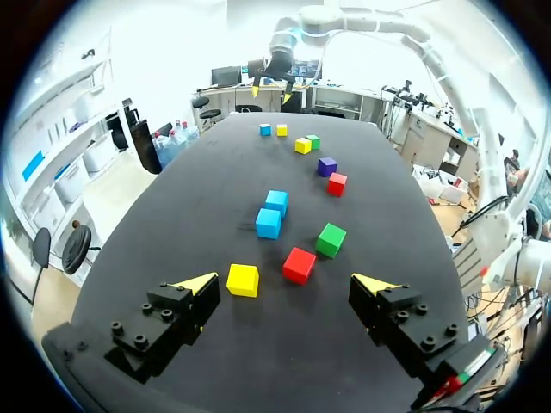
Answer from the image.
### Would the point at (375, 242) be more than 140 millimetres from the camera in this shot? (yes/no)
yes

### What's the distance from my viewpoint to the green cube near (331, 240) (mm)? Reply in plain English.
Somewhere near 228 millimetres.

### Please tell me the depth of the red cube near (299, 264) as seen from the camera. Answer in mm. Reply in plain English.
About 205 millimetres from the camera.

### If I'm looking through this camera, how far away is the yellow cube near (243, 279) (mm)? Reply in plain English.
189 millimetres.

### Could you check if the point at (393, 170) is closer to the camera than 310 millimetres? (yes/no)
no

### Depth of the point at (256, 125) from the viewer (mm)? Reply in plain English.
Roughly 623 millimetres from the viewpoint.

